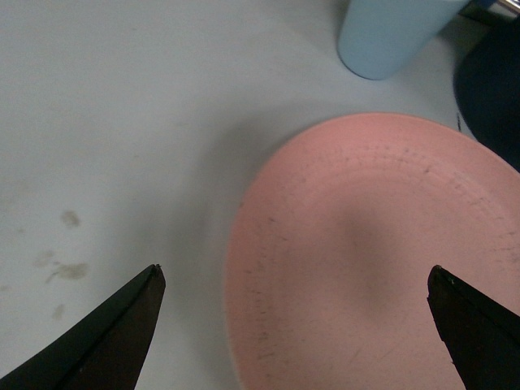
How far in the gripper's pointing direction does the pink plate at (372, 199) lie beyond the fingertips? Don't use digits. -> One hundred eleven millimetres
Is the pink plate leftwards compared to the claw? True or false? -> False
